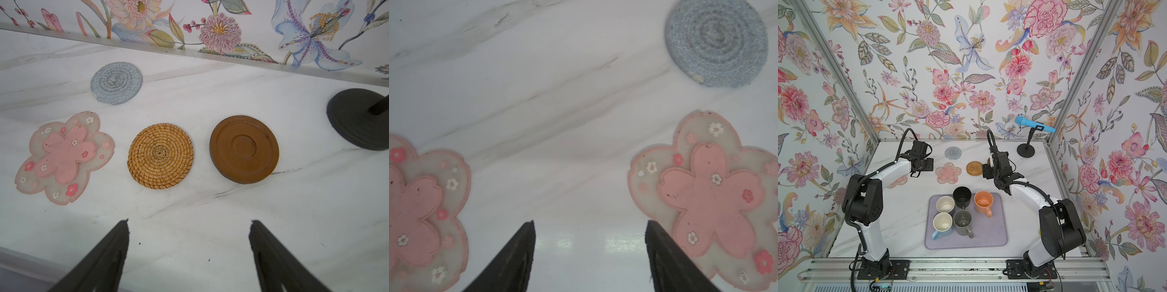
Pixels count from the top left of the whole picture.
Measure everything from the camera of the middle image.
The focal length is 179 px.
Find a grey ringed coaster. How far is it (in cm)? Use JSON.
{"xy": [716, 38], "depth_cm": 19.4}
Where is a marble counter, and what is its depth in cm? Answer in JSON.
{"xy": [532, 85], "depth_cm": 18.8}
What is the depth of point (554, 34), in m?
0.196
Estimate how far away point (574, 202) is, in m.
0.170
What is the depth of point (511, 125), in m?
0.182
